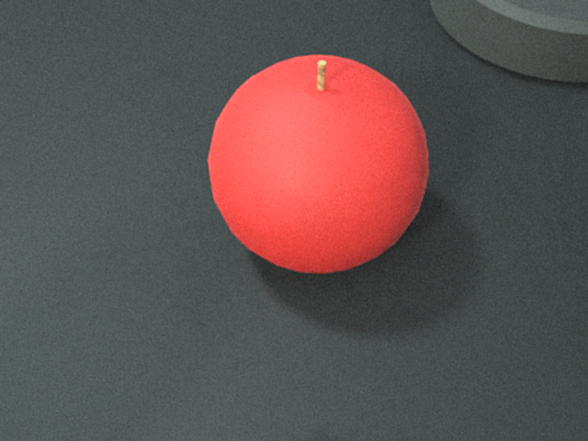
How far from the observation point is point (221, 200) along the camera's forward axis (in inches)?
9.80

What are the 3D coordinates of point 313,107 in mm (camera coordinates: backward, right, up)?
(-232, 6, 36)

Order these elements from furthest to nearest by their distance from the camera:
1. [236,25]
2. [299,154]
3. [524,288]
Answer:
[236,25]
[524,288]
[299,154]

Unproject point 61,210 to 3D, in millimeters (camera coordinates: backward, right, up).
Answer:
(-300, -96, 4)

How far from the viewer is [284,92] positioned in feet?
0.780

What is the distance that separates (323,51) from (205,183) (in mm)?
103

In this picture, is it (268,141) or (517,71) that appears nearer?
(268,141)

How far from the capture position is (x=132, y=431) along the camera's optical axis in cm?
24.0

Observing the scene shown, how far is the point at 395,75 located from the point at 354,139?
0.444 ft

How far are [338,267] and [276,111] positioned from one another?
59 millimetres

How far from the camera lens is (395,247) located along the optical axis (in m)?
0.288

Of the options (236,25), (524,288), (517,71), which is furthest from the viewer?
(236,25)

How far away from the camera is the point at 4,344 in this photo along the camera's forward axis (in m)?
0.261

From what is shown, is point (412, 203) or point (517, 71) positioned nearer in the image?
point (412, 203)

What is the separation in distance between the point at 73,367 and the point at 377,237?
0.116 meters

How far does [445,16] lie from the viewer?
0.366 metres

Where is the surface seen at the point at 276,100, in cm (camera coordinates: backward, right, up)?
(-23.6, -0.6, 3.9)

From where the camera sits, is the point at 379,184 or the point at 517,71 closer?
the point at 379,184

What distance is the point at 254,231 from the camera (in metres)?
0.244

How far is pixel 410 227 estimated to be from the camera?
294mm

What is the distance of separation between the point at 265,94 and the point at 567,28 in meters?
0.162

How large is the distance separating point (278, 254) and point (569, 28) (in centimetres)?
17.8

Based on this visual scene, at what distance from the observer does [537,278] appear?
27.8 centimetres
